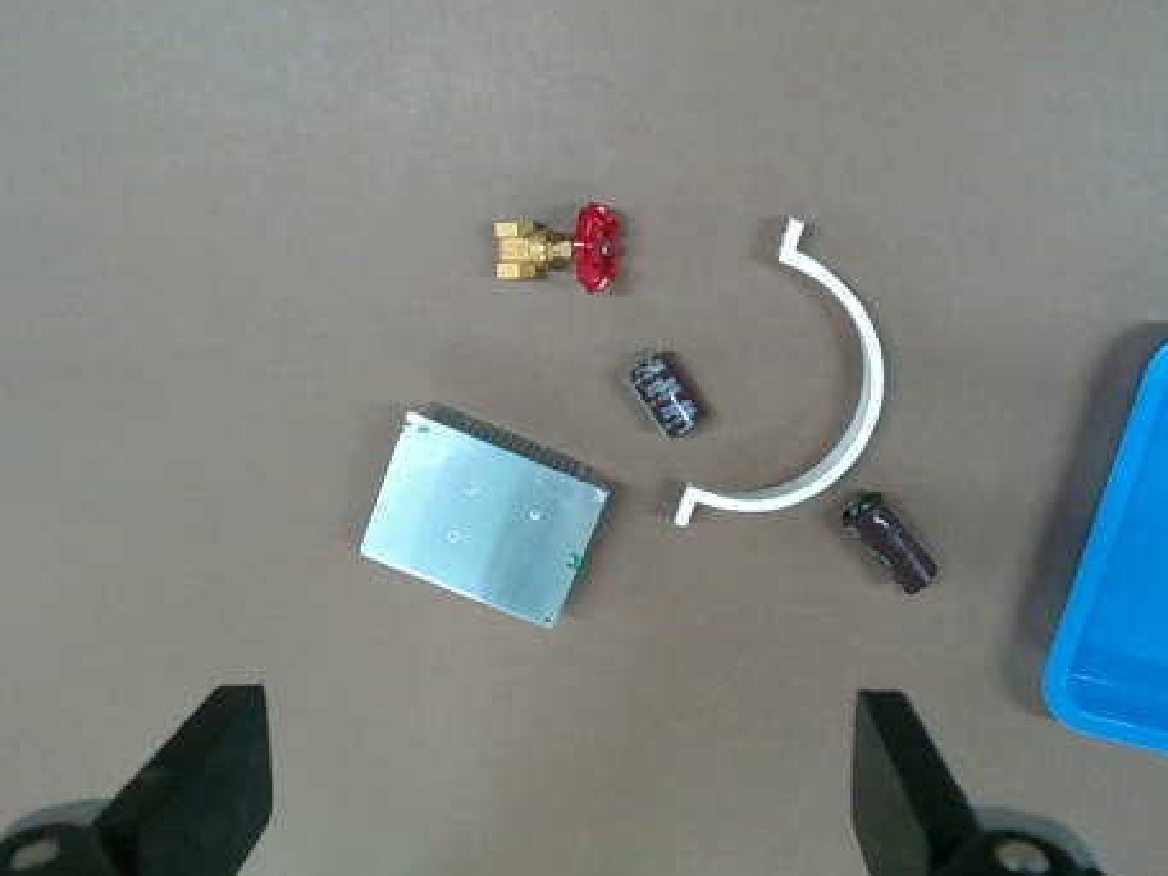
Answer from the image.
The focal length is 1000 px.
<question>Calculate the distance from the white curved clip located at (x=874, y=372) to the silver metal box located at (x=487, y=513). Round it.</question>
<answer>about 25 cm</answer>
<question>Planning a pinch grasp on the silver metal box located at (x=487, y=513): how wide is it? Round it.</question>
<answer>about 13 cm</answer>
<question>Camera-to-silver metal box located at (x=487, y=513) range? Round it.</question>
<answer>about 60 cm</answer>
